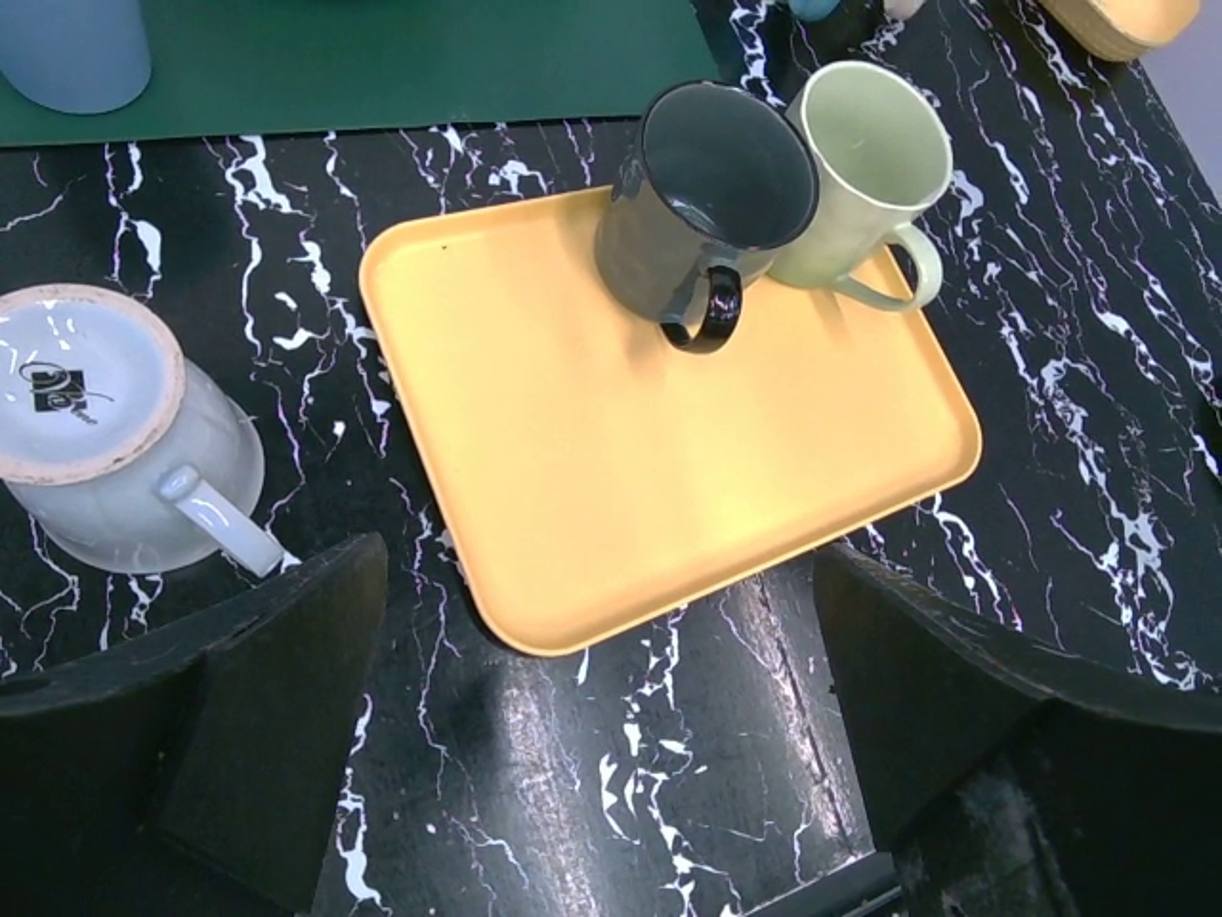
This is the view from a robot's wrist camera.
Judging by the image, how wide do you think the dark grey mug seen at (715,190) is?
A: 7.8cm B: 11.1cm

A: 7.8cm

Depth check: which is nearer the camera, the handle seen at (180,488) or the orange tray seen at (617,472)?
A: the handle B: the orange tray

A: the handle

